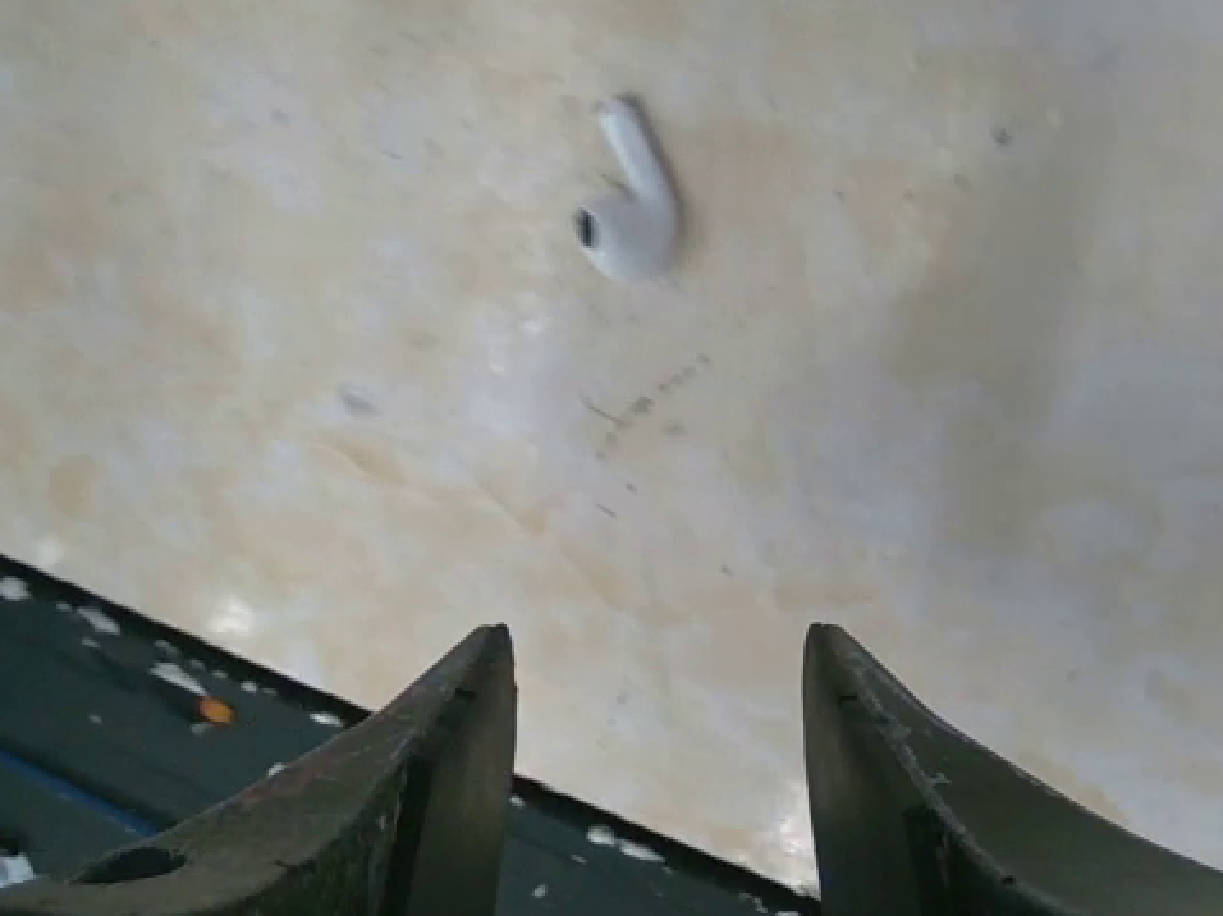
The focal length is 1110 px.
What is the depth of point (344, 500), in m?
0.251
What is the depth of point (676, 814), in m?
0.243
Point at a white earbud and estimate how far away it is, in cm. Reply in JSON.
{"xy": [630, 218], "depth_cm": 20.2}
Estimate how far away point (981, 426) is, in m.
0.190
